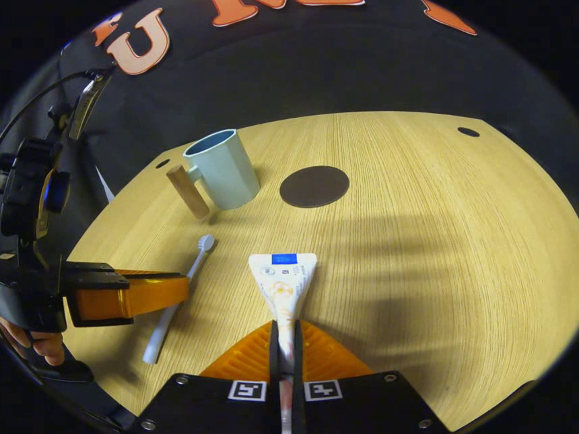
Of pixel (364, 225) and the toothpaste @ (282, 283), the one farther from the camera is pixel (364, 225).
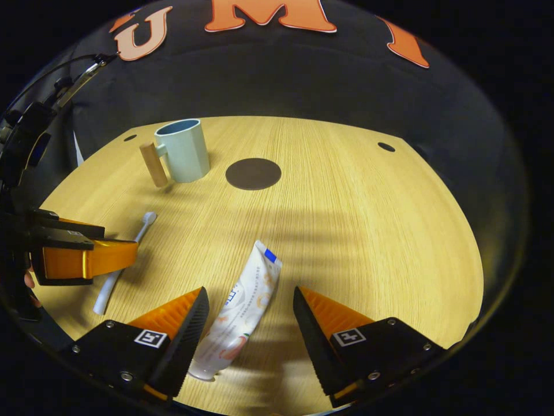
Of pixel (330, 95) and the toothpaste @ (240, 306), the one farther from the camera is pixel (330, 95).
